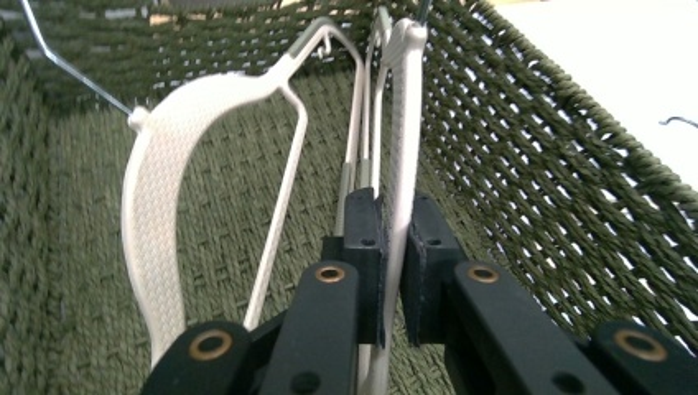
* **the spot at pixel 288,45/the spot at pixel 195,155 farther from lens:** The spot at pixel 288,45.
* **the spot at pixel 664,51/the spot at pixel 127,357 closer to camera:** The spot at pixel 127,357.
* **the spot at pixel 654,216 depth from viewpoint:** 15 cm.
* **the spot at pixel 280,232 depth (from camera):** 23 cm.
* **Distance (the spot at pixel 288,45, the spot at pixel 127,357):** 24 cm.
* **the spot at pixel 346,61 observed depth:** 32 cm.
